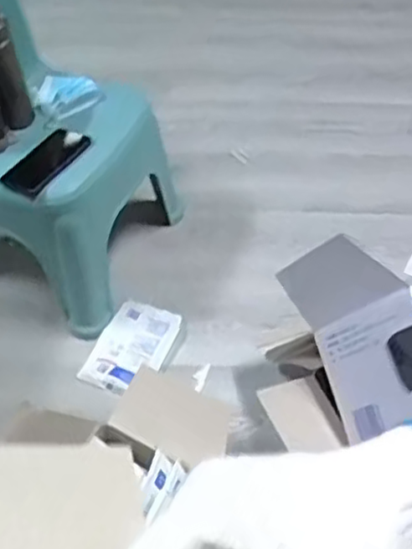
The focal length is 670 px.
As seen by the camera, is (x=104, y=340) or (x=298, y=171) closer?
(x=104, y=340)

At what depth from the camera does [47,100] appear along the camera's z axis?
1.21m

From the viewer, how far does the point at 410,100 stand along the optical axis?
6.116 feet

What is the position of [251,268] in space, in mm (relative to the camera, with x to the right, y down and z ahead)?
(98, -14, 1433)

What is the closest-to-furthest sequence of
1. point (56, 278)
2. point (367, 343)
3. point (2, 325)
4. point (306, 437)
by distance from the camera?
1. point (367, 343)
2. point (306, 437)
3. point (56, 278)
4. point (2, 325)

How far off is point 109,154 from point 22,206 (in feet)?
0.89

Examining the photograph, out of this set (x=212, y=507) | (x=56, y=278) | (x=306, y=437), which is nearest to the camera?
(x=212, y=507)

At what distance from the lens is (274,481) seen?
0.910ft

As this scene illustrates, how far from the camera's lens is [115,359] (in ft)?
4.12

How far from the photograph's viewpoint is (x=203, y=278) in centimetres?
146.9

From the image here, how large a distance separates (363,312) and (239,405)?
0.42 metres

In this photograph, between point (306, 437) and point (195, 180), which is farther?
point (195, 180)

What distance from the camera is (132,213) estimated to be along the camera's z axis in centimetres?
154.7

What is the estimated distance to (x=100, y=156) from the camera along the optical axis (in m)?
1.34

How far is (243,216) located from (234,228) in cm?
3.4

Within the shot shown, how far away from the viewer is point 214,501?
0.859 ft

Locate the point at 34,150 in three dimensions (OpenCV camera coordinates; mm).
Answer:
(-311, -226, 1205)

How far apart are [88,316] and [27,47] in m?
0.51

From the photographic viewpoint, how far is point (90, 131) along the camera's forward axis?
1.29 m

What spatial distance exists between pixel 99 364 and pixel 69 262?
0.21m

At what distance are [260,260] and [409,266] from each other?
32.3 centimetres

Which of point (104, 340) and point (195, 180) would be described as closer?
point (104, 340)

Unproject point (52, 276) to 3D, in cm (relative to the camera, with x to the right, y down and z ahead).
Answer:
(-27.6, 0.4, 119.9)
